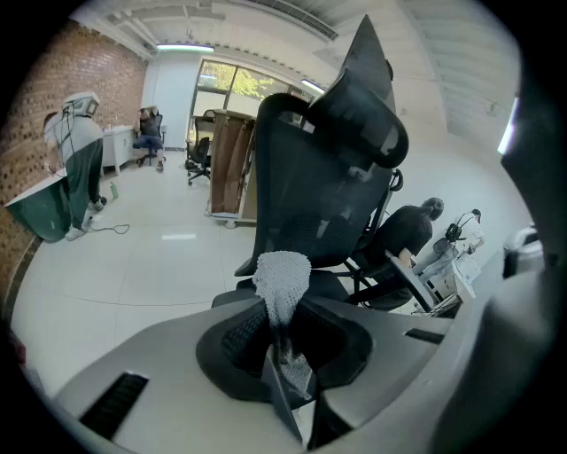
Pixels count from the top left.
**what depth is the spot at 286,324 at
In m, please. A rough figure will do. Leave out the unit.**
0.09

